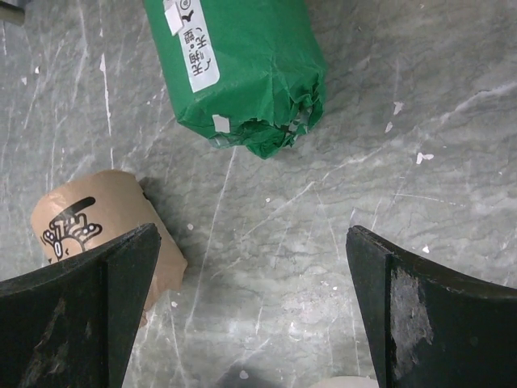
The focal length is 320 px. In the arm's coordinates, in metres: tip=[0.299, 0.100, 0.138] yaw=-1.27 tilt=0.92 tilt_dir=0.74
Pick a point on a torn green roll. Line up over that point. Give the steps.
Torn green roll: at (245, 66)
Where the gripper would land: (336, 202)
Error right in the picture ≈ -0.022 m
Error up in the picture ≈ 0.083 m
Picture right, in the arm's axes = (cos(yaw), sin(yaw)) = (cos(-1.27), sin(-1.27)) = (0.296, -0.955)
Picture up, in the arm's axes = (-sin(yaw), cos(yaw)) = (0.955, 0.296)
Move = error right × picture right + error up × picture up = -0.022 × (0.296, -0.955) + 0.083 × (0.955, 0.296) = (0.073, 0.046) m
Target = tip + move = (0.299, 0.100) + (0.073, 0.046) = (0.372, 0.146) m
Distance to move = √(0.073² + 0.046²) = 0.086 m
Already lined up (within 0.02 m)? 0.086 ≥ 0.02, so no
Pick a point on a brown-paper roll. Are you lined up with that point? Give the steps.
Brown-paper roll: at (95, 208)
Where the gripper would land: (336, 202)
Error right in the picture ≈ -0.195 m
Error up in the picture ≈ -0.009 m
Picture right, in the arm's axes = (cos(yaw), sin(yaw)) = (cos(-1.27), sin(-1.27)) = (0.296, -0.955)
Picture up, in the arm's axes = (-sin(yaw), cos(yaw)) = (0.955, 0.296)
Move = error right × picture right + error up × picture up = -0.195 × (0.296, -0.955) + (-0.009) × (0.955, 0.296) = (-0.066, 0.184) m
Target = tip + move = (0.299, 0.100) + (-0.066, 0.184) = (0.233, 0.284) m
Distance to move = √((-0.066)² + 0.184²) = 0.195 m
Lined up (within 0.02 m)? 0.195 ≥ 0.02, so no
